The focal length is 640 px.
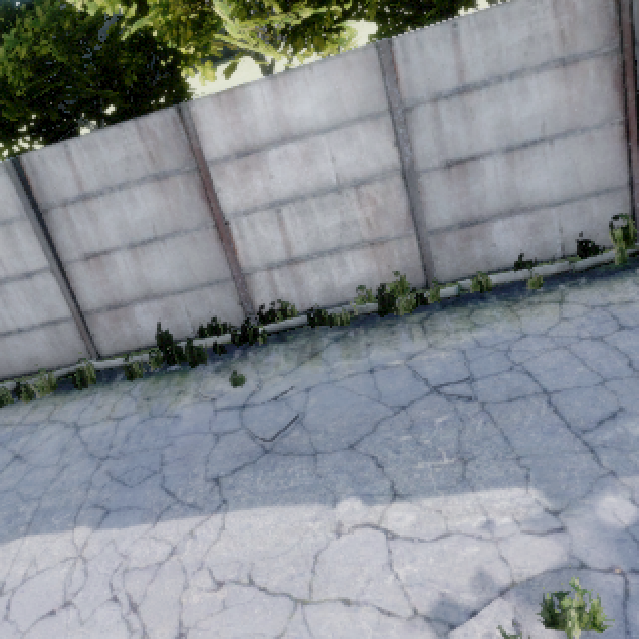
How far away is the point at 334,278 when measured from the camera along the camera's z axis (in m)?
10.3

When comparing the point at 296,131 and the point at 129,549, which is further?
the point at 296,131

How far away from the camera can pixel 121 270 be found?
33.6 ft

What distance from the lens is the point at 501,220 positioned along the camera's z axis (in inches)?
391

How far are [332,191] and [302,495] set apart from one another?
4.68 m

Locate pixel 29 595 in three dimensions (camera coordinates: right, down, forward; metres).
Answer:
(-3.07, 2.90, 6.48)

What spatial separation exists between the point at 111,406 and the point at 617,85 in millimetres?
8302

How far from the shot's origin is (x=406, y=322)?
966 centimetres

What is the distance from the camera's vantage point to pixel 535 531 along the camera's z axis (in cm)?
603

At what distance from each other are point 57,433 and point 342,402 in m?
4.30

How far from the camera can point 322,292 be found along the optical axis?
1044cm

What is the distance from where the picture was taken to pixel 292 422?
8.05m

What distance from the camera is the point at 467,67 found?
8.90m

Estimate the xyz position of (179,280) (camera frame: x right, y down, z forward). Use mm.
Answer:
(-2346, -657, 10333)

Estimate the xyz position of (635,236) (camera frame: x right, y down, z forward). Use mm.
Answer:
(4395, -1228, 10045)

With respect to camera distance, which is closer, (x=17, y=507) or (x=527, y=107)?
(x=17, y=507)

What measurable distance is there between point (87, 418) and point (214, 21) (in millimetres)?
7539

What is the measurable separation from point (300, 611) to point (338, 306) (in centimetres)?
498

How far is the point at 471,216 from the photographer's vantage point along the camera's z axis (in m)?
9.89

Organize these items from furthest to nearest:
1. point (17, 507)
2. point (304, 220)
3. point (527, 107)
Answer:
1. point (304, 220)
2. point (527, 107)
3. point (17, 507)

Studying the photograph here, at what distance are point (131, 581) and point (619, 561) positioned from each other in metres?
4.34

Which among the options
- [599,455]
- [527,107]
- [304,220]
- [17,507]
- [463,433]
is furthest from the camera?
[304,220]

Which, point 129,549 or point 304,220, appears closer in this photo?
point 129,549
